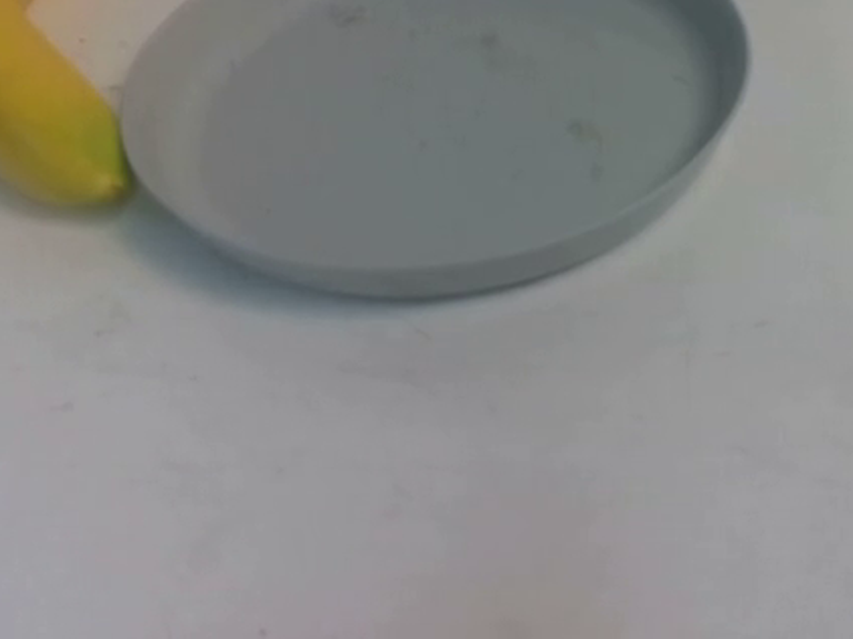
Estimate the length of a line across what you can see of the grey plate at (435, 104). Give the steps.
Real size ≈ 19.3 cm
Edge pixels: (128, 154), (748, 51)
Apparent size = sqrt((748 - 128)^2 + (154 - 51)^2) = 628 px
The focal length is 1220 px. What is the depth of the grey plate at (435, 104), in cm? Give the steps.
Distance = focal length * real size / apparent size = 1220 * 19.3 / 628 = 37.5 cm
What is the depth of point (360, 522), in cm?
28.1
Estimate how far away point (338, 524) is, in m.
0.281
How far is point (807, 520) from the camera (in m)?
0.278
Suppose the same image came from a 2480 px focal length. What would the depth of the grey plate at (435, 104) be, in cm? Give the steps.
Distance = focal length * real size / apparent size = 2480 * 19.3 / 628 = 76.2 cm
